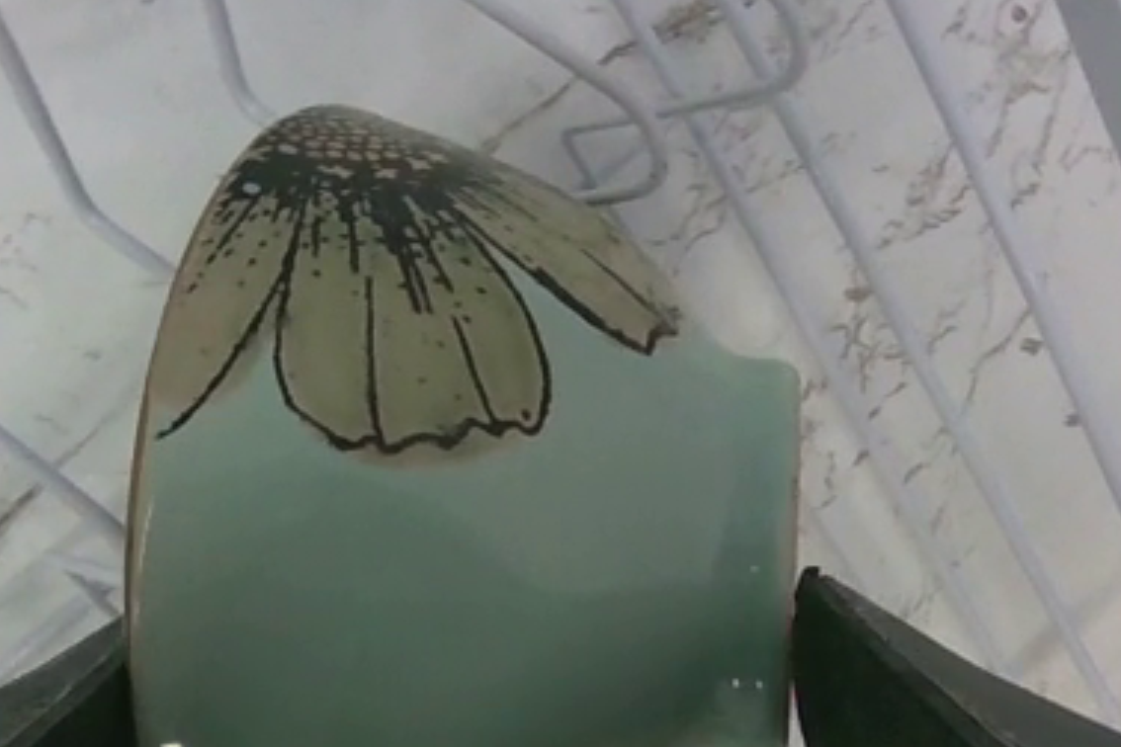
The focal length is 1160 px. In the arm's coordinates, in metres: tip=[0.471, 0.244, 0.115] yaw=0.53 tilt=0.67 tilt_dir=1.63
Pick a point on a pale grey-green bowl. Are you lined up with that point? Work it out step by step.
Pale grey-green bowl: at (470, 718)
Spot straight below the gripper: (504, 611)
Offset right in the image ≈ -0.014 m
Offset up in the image ≈ 0.004 m
Image right, in the arm's axes = (cos(yaw), sin(yaw)) = (cos(0.53), sin(0.53)) = (0.863, 0.506)
Image up, in the arm's axes = (-sin(yaw), cos(yaw)) = (-0.506, 0.863)
Move = offset right · image right + offset up · image up = -0.014 · (0.863, 0.506) + 0.004 · (-0.506, 0.863) = (-0.014, -0.004) m
New position = tip + move = (0.471, 0.244) + (-0.014, -0.004) = (0.457, 0.240) m
Length of the move = √((-0.014)² + (-0.004)²) = 0.015 m
Lined up (within 0.02 m)? 0.015 < 0.02, so yes
